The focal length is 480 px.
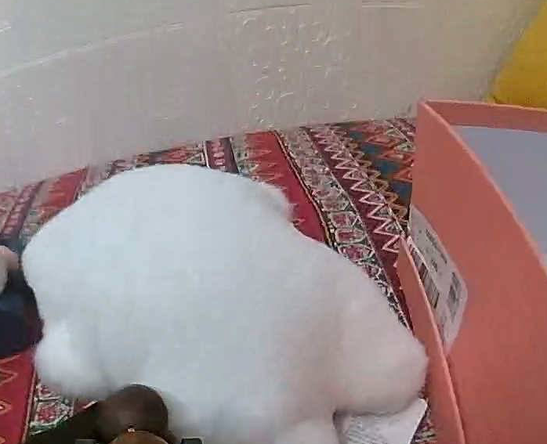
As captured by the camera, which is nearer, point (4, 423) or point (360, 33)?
point (4, 423)

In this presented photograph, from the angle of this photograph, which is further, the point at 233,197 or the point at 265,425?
the point at 233,197

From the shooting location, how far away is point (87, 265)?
20.6 centimetres

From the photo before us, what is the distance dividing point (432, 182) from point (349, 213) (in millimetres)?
141

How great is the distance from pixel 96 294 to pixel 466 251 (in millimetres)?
169

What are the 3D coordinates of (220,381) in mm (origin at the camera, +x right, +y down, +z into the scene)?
(-20, 64, 186)

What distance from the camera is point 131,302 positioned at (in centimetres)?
19.4

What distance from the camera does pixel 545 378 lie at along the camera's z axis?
0.440 feet

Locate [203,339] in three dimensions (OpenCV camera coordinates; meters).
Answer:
(-0.028, 0.048, 0.191)

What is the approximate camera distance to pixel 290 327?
0.205 metres

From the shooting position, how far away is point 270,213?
0.792 feet

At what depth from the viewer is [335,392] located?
215 mm

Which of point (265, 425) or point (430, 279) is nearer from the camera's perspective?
point (265, 425)

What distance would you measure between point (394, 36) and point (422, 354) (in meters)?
0.431

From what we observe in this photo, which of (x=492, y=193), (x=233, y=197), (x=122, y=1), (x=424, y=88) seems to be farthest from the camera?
(x=424, y=88)

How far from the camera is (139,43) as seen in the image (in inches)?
19.73

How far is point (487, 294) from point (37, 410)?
10.03 inches

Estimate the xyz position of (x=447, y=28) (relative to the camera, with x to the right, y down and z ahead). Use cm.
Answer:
(23.2, -25.0, 55.3)

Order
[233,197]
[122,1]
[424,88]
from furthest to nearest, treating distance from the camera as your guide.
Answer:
[424,88]
[122,1]
[233,197]

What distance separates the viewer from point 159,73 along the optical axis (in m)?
0.523

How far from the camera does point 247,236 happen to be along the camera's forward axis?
0.721 ft

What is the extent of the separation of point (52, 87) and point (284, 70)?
264 mm

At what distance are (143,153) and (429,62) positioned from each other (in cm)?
37.4
